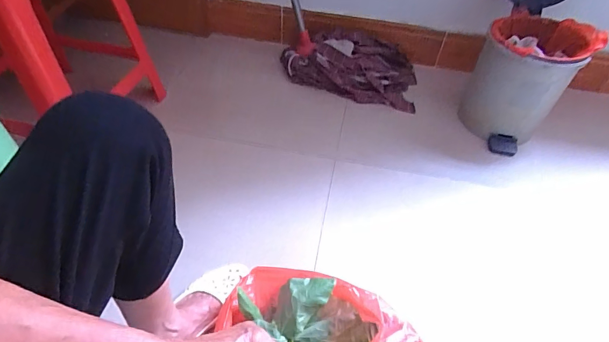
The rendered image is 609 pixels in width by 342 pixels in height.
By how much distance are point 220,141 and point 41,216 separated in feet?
2.18

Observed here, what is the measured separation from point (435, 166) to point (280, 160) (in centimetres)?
39.5

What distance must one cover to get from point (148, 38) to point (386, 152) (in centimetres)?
82.2

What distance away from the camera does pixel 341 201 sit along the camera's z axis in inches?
33.90

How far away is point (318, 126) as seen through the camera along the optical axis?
1002mm

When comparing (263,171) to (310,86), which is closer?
(263,171)

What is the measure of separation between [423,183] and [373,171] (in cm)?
12.0

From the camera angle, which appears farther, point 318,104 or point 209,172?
point 318,104

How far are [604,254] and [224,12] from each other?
4.201ft

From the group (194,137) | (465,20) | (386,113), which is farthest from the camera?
(465,20)

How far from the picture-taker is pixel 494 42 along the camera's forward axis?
2.783 ft

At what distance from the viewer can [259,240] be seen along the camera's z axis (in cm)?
80.0

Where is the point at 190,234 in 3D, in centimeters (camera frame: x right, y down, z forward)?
(-23.4, 13.1, 79.0)

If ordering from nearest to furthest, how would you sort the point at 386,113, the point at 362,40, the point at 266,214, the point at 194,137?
the point at 266,214, the point at 194,137, the point at 386,113, the point at 362,40

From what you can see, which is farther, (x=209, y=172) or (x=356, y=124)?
(x=356, y=124)

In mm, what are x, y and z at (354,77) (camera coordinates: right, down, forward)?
(143, -269, 1100)

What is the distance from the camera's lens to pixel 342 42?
1.14 metres

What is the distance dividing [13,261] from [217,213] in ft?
1.74

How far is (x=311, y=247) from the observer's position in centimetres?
79.7

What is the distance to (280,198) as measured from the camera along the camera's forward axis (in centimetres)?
87.0

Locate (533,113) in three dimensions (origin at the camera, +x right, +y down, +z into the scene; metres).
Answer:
(0.555, -0.140, 0.930)

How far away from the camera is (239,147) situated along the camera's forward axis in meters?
0.97

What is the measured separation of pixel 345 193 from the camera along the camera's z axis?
0.87 meters
